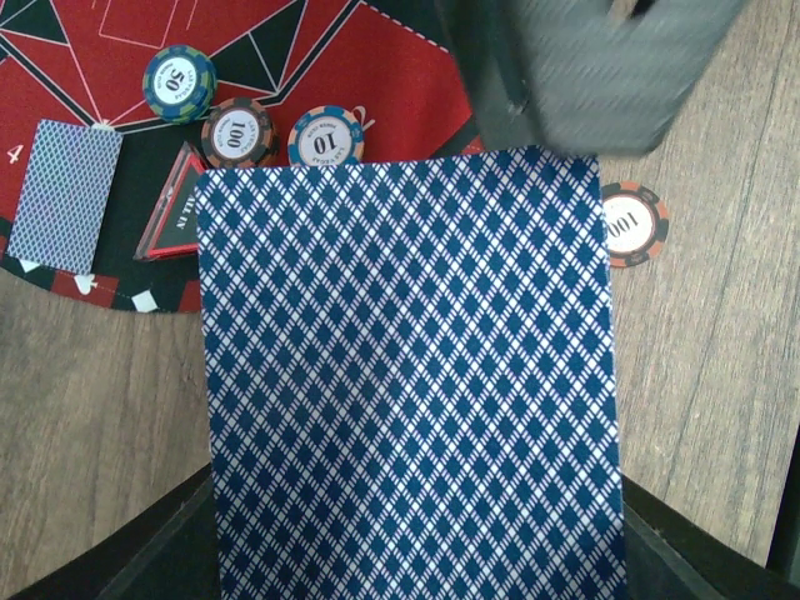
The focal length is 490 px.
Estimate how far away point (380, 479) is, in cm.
7.1
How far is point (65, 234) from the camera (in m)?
0.284
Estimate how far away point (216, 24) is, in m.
0.275
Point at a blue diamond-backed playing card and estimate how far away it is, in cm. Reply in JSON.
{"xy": [406, 315], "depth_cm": 7.2}
